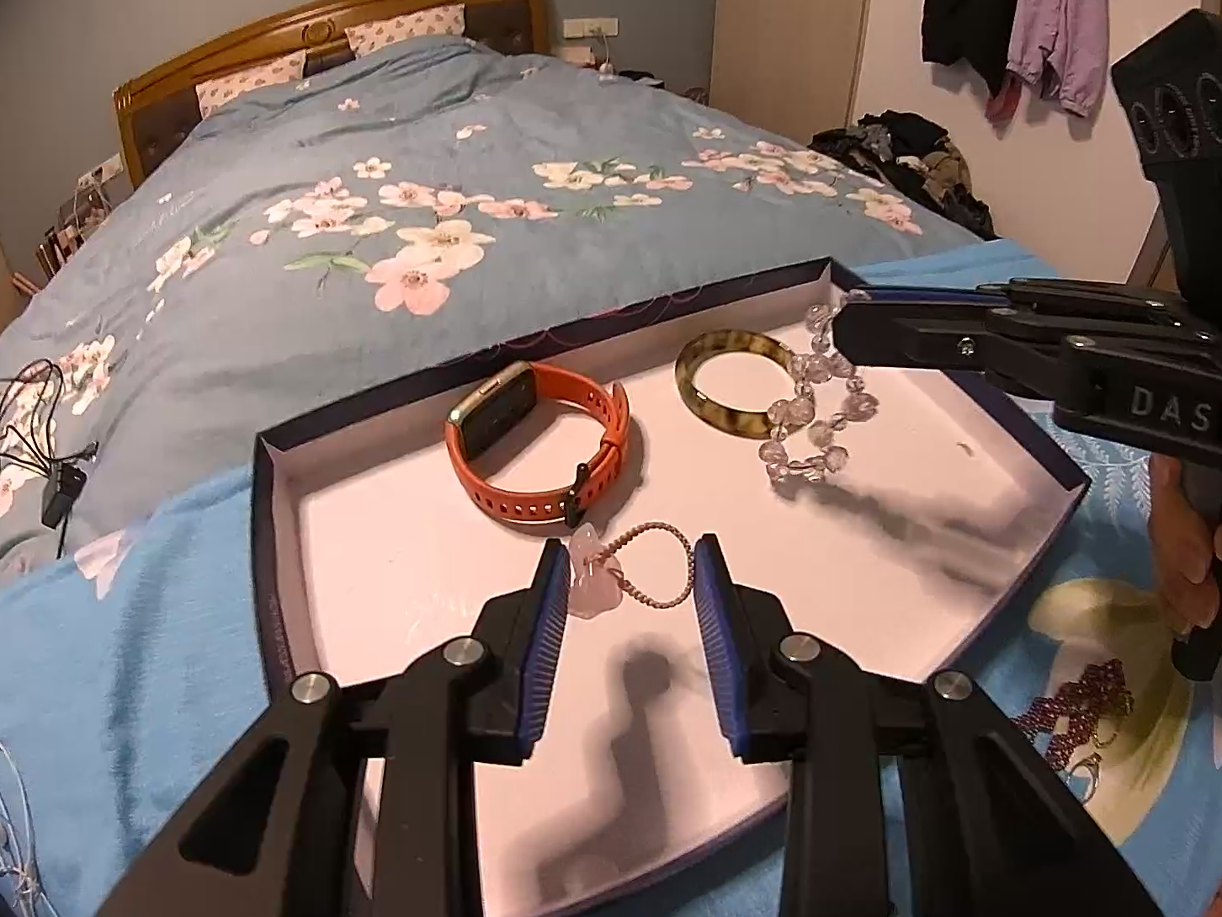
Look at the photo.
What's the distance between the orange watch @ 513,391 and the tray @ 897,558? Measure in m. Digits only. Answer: 0.162
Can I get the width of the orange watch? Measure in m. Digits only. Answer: 0.066
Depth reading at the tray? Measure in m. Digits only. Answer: 0.172
